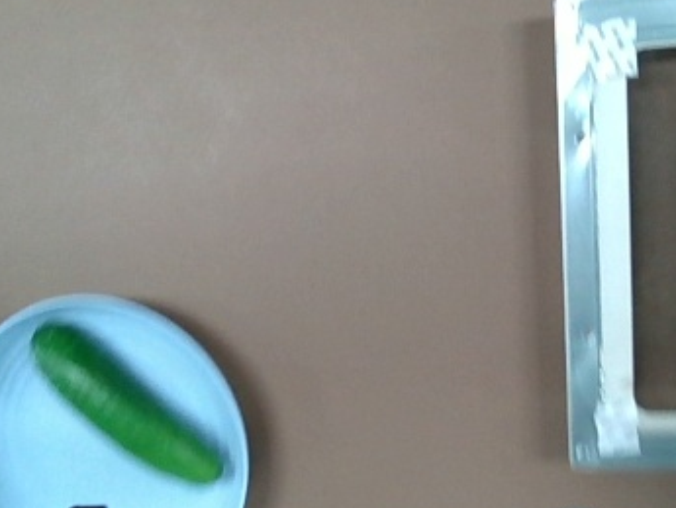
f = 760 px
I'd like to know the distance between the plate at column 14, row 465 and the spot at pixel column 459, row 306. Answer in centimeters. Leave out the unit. 35.1
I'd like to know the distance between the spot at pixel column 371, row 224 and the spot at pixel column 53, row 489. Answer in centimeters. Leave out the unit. 31.2
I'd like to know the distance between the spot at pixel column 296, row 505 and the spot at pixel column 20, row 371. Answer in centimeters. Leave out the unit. 22.4
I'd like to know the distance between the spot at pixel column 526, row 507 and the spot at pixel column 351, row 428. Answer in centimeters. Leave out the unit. 13.2
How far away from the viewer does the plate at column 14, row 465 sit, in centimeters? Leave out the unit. 57.8
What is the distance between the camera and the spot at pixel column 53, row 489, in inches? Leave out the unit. 22.8
